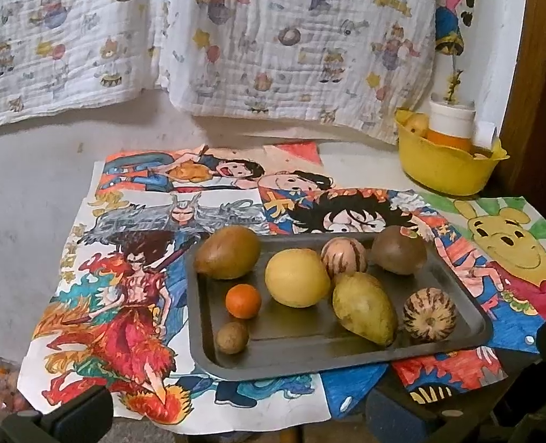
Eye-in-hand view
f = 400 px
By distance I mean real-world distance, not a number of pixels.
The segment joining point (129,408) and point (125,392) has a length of 23 mm.
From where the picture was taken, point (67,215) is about 711 mm away.
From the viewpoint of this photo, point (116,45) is 542 mm away.
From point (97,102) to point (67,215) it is 254 mm.
